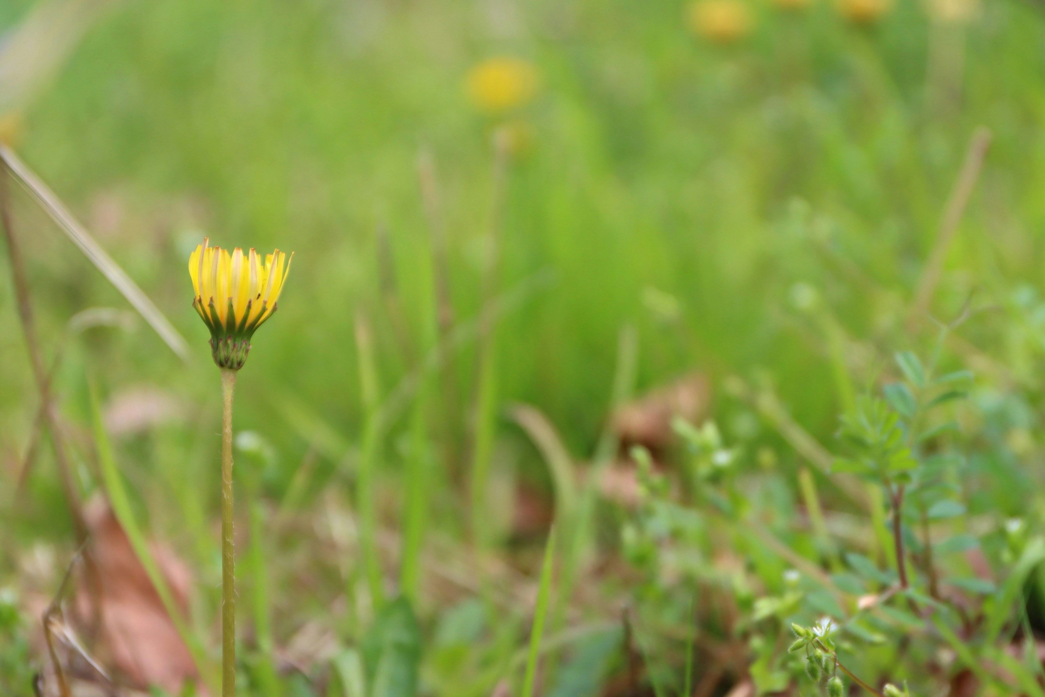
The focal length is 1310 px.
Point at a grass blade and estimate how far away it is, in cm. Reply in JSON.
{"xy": [368, 460], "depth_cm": 32.7}
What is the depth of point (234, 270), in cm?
23.8
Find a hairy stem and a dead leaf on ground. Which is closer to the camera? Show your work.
Hairy stem: at (899, 536), depth ≈ 27.6 cm
Dead leaf on ground: at (661, 412), depth ≈ 42.4 cm
Depths: 27.6 < 42.4
Closer: hairy stem
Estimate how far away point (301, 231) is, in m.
0.615
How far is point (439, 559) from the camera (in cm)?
37.6
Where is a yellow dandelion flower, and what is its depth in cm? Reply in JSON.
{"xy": [235, 296], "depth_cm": 23.9}
